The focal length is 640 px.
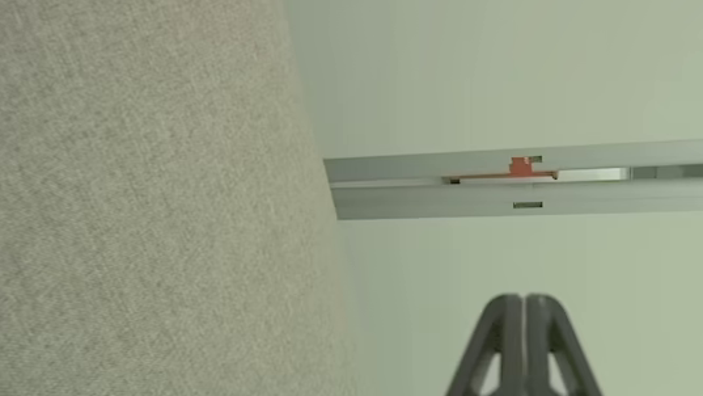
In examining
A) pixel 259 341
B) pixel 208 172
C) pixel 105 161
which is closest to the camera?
pixel 105 161

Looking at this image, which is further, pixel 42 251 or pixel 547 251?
pixel 547 251

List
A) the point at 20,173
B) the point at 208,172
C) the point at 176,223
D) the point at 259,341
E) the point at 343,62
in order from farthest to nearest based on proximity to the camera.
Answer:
the point at 343,62
the point at 259,341
the point at 208,172
the point at 176,223
the point at 20,173

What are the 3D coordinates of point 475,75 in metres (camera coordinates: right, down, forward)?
(0.133, -0.132, 0.695)

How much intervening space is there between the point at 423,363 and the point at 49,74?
2.357 ft

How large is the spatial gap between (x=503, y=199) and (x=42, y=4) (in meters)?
0.594

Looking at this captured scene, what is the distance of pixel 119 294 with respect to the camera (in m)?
0.228

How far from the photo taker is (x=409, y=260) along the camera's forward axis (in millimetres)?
801

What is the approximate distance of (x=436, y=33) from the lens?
2.258ft

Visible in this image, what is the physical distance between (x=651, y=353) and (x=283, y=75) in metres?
0.632

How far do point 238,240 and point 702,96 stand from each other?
0.546 metres

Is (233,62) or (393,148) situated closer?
(233,62)

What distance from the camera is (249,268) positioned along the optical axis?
31.0cm

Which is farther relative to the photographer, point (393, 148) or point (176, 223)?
point (393, 148)

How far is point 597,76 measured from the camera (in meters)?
0.657

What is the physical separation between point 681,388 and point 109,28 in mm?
800

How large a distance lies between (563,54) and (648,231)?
0.750 feet

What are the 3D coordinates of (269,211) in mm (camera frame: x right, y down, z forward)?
(-39, 7, 334)

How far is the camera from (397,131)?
2.447 feet

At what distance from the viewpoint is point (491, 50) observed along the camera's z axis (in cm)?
68.0

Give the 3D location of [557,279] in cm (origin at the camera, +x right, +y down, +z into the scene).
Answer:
(25.0, 9.8, 75.5)

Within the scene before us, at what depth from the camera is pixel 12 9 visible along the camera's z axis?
20.2 cm

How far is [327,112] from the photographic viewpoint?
0.758 meters
